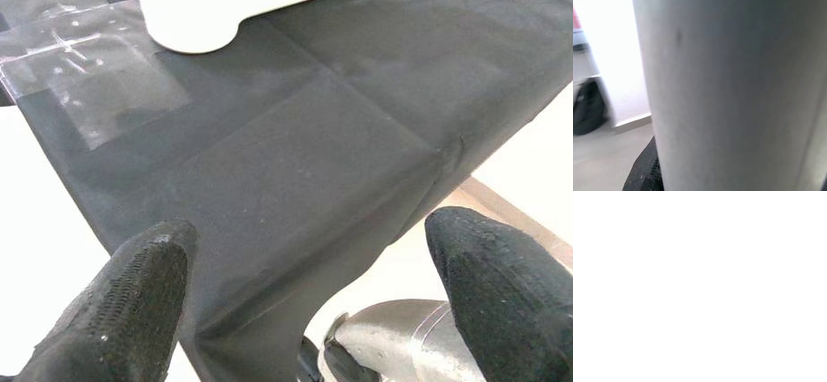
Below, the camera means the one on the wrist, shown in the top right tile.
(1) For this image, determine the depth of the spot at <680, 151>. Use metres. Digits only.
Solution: 0.059
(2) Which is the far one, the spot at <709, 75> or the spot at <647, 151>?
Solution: spot at <647, 151>
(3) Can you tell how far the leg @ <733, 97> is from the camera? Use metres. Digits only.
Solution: 0.048
